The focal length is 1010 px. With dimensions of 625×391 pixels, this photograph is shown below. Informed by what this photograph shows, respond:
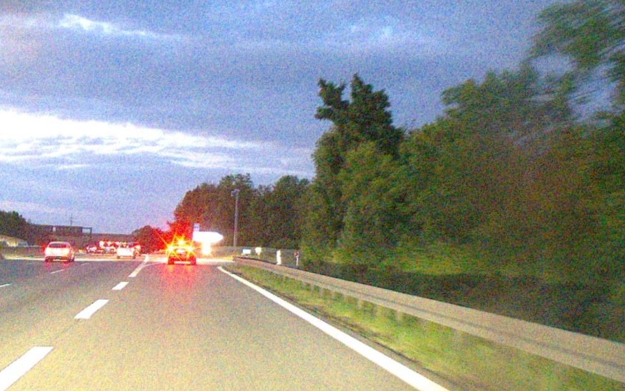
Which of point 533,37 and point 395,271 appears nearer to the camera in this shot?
point 533,37

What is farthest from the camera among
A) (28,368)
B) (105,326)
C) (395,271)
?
(395,271)

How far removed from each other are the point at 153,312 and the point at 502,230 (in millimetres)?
11719

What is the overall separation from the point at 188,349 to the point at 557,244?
344 inches

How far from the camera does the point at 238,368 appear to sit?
40.2 ft

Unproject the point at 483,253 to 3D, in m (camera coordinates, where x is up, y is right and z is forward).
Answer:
(-1.33, 4.06, 24.70)

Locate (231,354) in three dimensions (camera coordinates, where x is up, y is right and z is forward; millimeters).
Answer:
(-2062, -1089, 13676)

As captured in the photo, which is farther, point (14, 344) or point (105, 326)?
point (105, 326)

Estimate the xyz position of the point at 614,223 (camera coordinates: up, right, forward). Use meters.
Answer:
(-0.45, 4.92, 17.21)

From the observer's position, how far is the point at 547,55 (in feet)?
61.0

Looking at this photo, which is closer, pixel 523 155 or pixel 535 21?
pixel 535 21

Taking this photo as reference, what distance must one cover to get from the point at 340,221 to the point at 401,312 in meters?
24.4

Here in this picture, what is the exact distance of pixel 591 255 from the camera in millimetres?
18970

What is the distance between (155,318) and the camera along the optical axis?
19630mm

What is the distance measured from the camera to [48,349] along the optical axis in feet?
45.7

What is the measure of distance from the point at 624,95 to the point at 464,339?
10524 mm

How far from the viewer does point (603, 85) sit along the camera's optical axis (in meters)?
19.8

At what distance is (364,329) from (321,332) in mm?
1685

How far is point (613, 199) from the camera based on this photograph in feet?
57.3

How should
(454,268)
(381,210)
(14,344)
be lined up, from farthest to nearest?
(381,210), (454,268), (14,344)

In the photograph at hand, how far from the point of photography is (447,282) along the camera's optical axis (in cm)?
2540

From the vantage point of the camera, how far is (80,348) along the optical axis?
46.3 feet

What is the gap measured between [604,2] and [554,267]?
4909 mm
